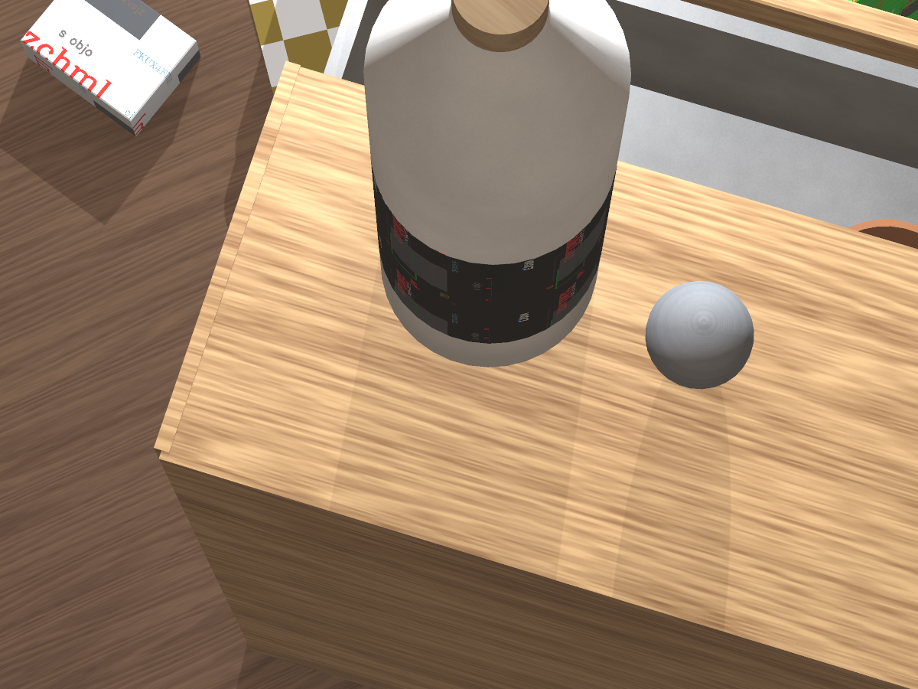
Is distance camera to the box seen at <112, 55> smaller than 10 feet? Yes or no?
Yes.
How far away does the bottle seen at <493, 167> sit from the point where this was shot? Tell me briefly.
3.1 feet from the camera.
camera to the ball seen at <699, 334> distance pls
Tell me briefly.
Somewhere near 3.8 feet.
